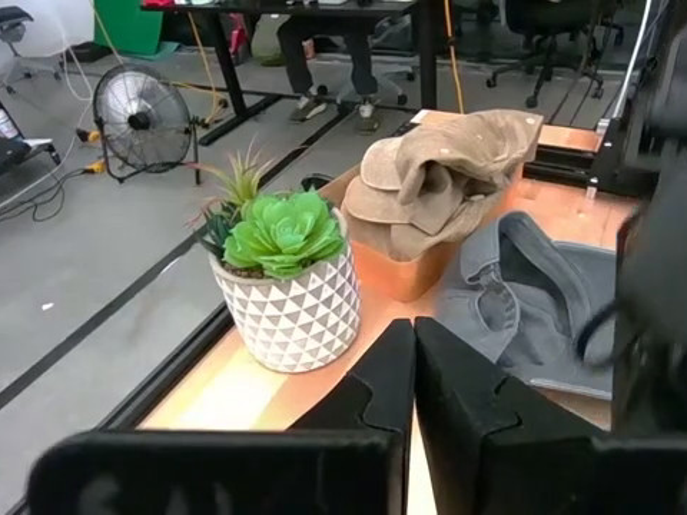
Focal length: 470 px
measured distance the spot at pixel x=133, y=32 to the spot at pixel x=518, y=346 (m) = 5.180
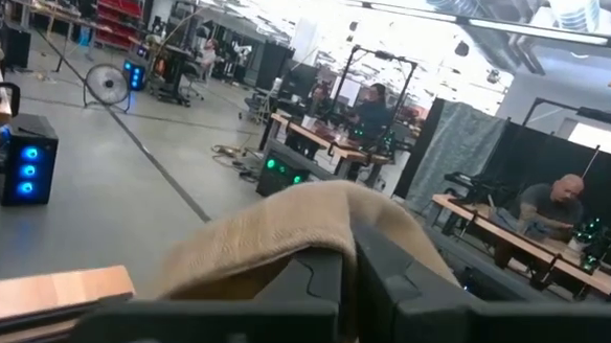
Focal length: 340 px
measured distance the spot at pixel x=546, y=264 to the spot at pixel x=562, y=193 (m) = 0.737
